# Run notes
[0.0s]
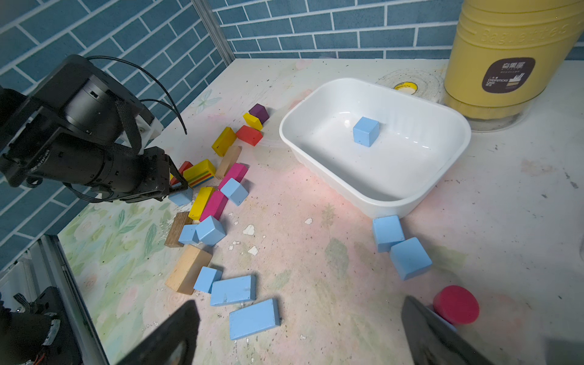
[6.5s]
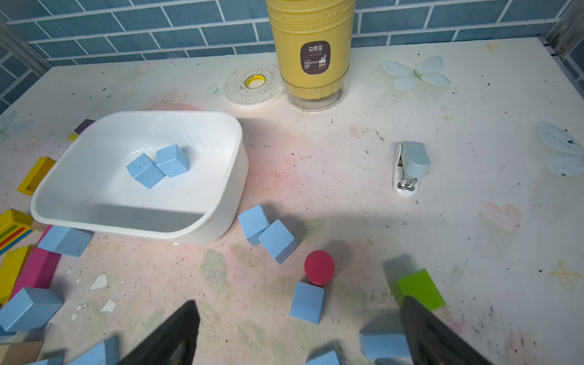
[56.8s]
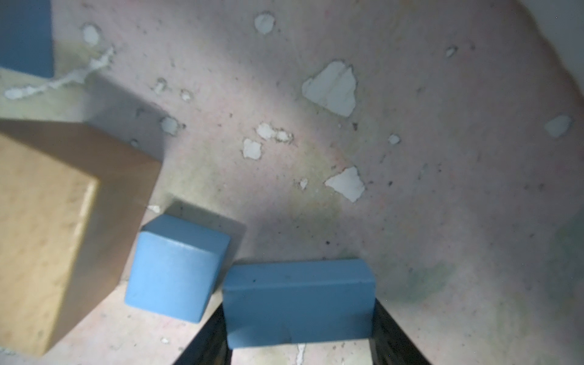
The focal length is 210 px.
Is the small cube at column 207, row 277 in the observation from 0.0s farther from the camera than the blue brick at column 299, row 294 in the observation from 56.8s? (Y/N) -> Y
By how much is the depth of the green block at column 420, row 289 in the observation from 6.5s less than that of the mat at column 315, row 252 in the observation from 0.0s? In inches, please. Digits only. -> 4.0
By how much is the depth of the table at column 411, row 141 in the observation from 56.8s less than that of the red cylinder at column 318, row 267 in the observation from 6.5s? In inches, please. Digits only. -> 4.5
